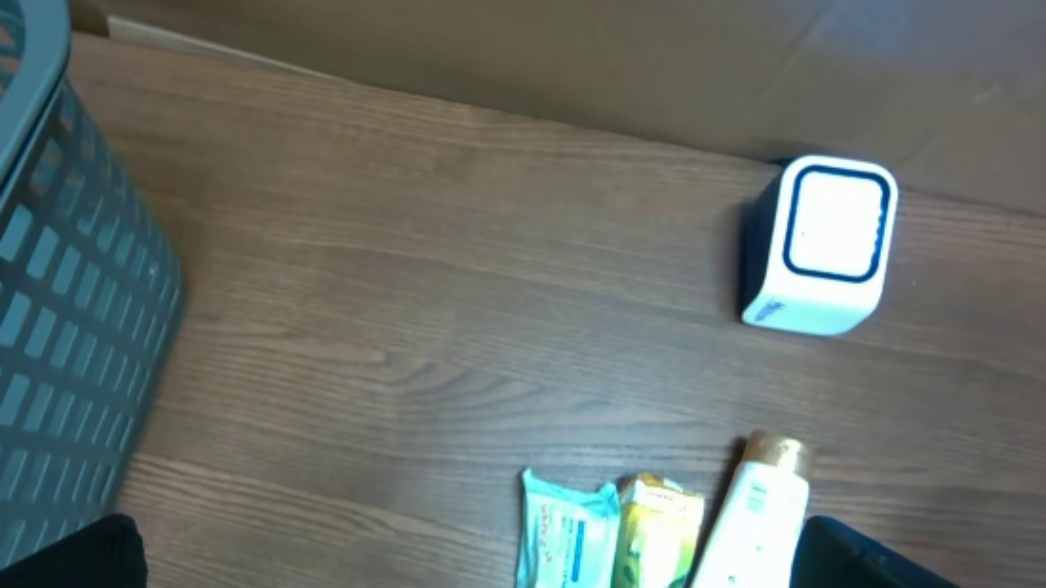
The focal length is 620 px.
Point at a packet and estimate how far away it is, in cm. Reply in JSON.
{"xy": [571, 518], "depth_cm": 44.6}
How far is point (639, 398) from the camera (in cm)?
50.6
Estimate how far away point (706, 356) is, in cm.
51.7
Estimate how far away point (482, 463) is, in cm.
48.9
